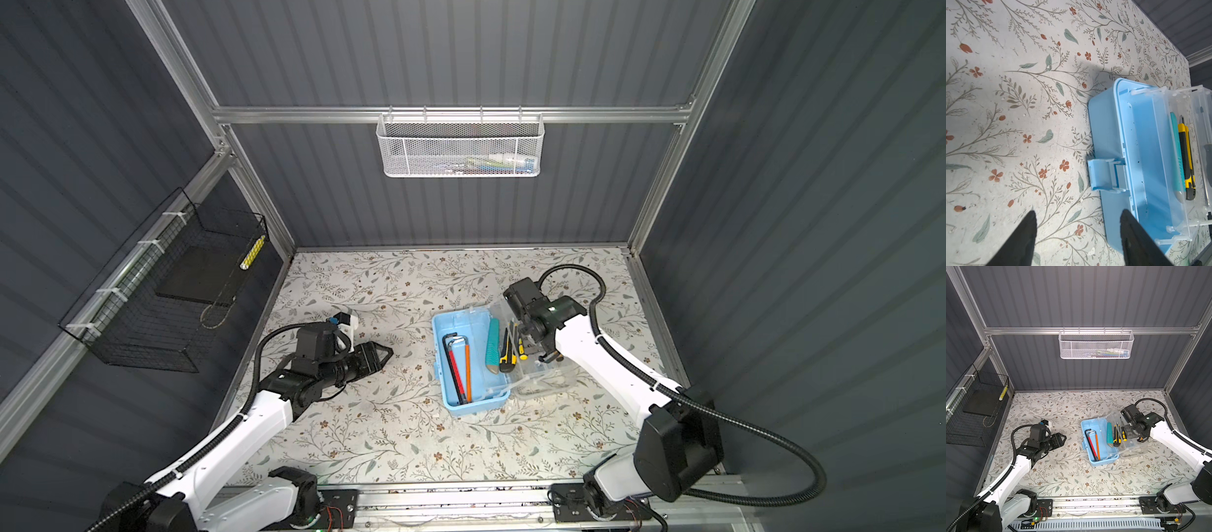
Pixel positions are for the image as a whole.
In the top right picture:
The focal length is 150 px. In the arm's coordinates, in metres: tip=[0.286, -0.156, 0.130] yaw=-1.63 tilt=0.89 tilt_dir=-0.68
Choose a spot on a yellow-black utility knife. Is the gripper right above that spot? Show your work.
Yellow-black utility knife: at (1185, 161)
Spot straight below the gripper: (1021, 194)
Offset right in the picture ≈ 0.285 m
Offset up in the picture ≈ 0.041 m
Picture right, in the arm's axes = (cos(yaw), sin(yaw)) = (cos(-1.63), sin(-1.63)) = (-0.059, -0.998)
Picture up, in the arm's axes = (-sin(yaw), cos(yaw)) = (0.998, -0.059)
Move = offset right × picture right + offset up × picture up = 0.285 × (-0.059, -0.998) + 0.041 × (0.998, -0.059) = (0.024, -0.287) m
Target = tip + move = (0.286, -0.156) + (0.024, -0.287) = (0.310, -0.443) m
Length of the move = √(0.024² + (-0.287)²) = 0.288 m
Lined up (within 0.02 m)? 0.288 ≥ 0.02, so no
